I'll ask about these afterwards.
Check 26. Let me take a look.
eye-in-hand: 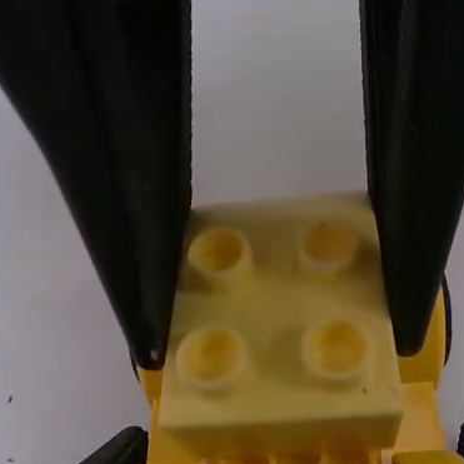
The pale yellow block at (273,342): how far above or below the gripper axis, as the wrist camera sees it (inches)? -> 1.3 inches up
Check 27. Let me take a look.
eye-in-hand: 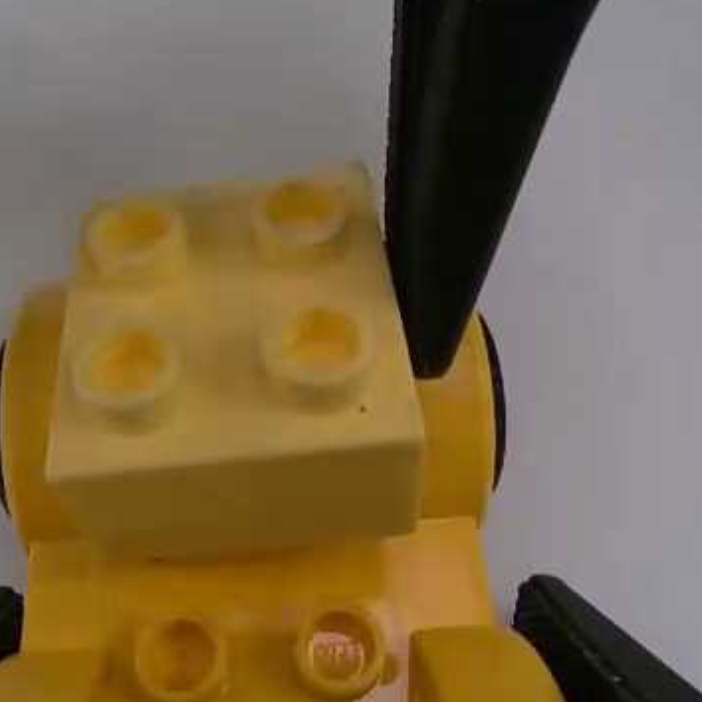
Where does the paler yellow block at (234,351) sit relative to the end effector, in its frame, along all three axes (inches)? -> 0.1 inches left, 1.6 inches up, 0.3 inches back
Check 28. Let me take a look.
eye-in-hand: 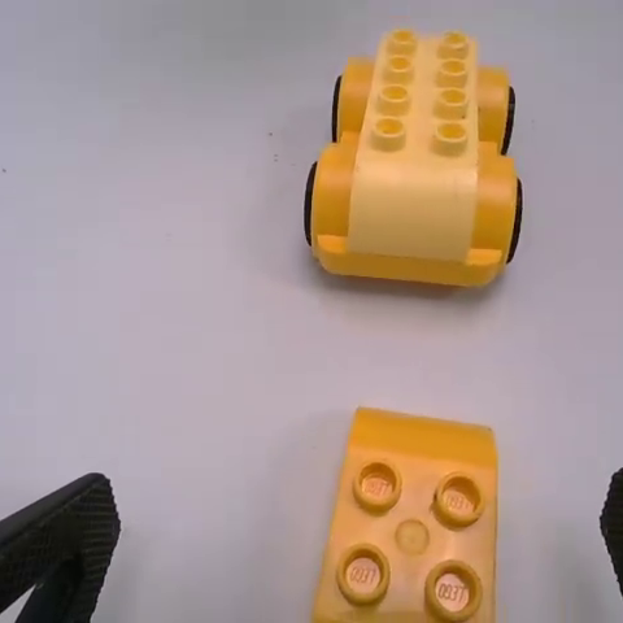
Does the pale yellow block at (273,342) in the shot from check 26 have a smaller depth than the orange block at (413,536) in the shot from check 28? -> yes
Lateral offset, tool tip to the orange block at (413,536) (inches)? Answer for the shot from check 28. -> 0.4 inches right
